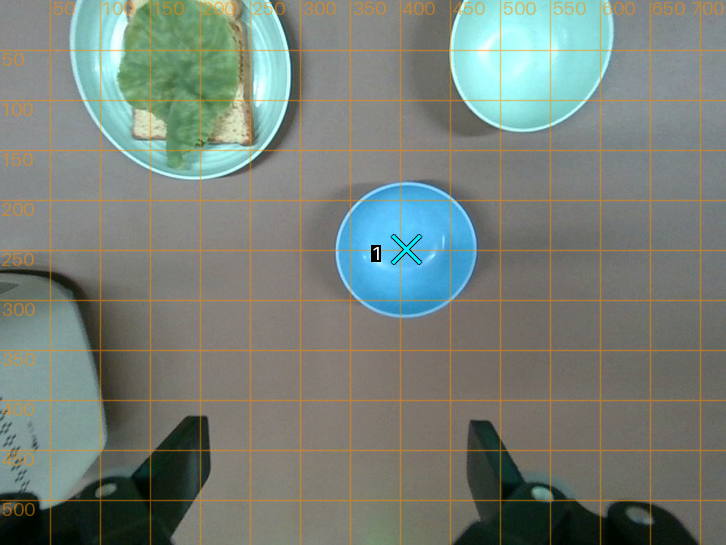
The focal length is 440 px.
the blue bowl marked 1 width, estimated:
137 mm
